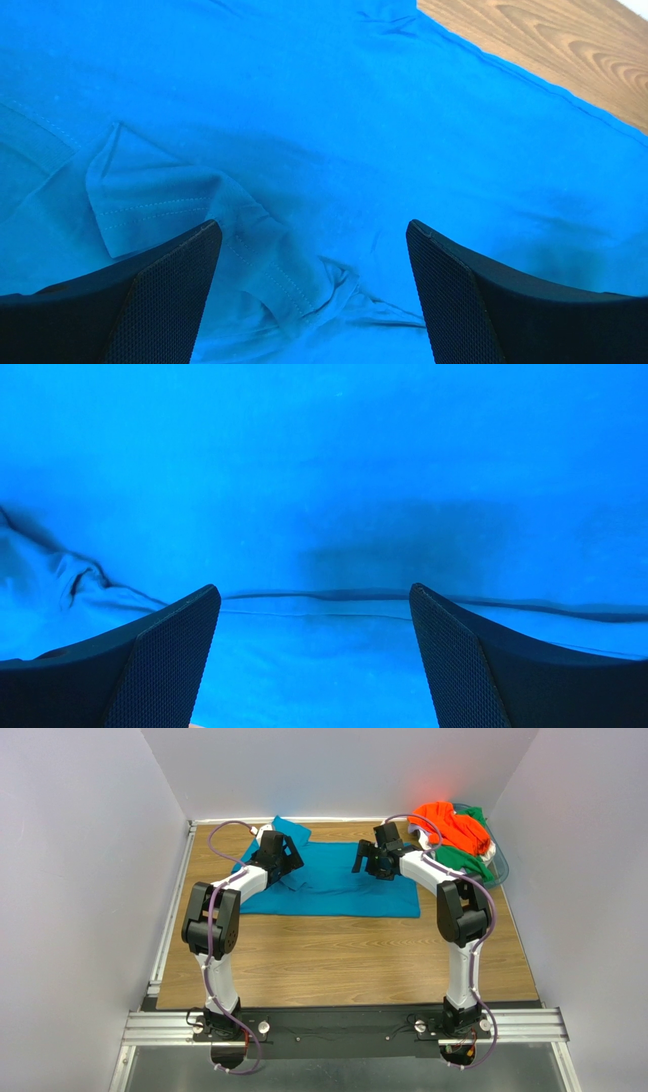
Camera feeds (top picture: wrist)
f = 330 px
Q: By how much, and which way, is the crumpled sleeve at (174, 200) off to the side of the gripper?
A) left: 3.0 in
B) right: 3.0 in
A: A) left: 3.0 in
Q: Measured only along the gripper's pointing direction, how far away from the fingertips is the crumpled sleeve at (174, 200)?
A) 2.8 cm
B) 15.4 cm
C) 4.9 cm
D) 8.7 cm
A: A) 2.8 cm
